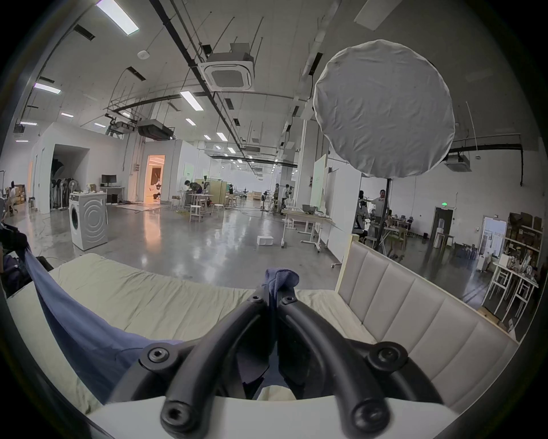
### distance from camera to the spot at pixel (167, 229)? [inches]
129.3

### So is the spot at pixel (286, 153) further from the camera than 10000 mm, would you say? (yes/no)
no

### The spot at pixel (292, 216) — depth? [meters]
3.247

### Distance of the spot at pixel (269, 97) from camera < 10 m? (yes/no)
yes

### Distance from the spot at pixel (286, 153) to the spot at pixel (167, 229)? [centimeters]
564.7

